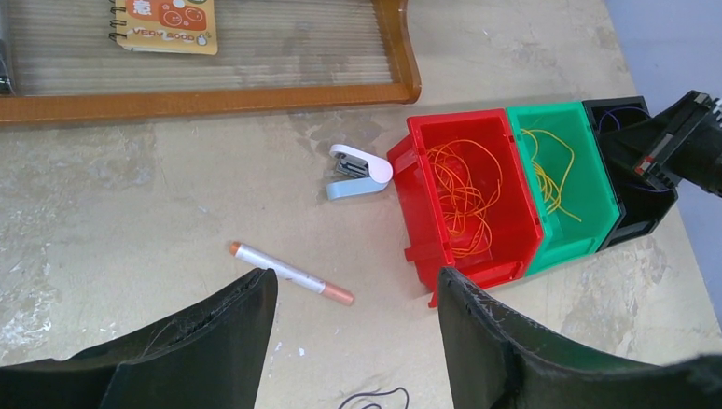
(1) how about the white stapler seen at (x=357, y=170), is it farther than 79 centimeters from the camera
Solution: no
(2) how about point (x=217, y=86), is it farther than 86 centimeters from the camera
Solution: no
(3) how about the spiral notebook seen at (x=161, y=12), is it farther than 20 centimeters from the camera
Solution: yes
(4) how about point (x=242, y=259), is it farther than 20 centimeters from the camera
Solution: yes
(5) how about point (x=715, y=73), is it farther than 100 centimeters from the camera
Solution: no
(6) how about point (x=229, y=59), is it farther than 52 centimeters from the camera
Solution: no
